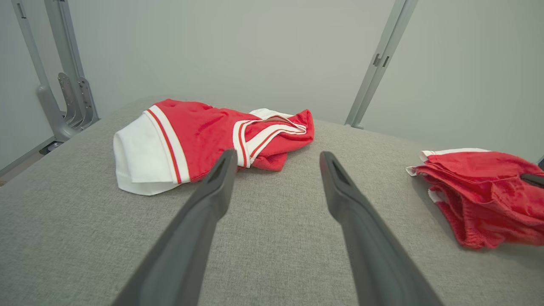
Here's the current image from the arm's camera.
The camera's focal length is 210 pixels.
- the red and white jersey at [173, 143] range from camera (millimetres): 225
